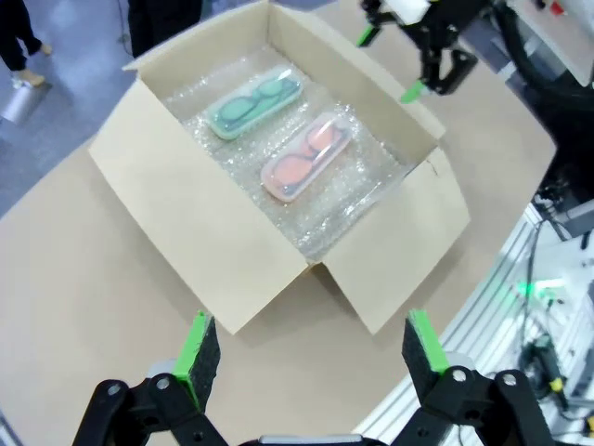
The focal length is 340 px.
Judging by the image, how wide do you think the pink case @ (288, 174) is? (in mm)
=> 66 mm
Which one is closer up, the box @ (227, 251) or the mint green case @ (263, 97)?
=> the box
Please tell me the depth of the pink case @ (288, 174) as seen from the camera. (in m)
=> 0.472 m
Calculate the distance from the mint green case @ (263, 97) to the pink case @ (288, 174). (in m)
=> 0.131 m
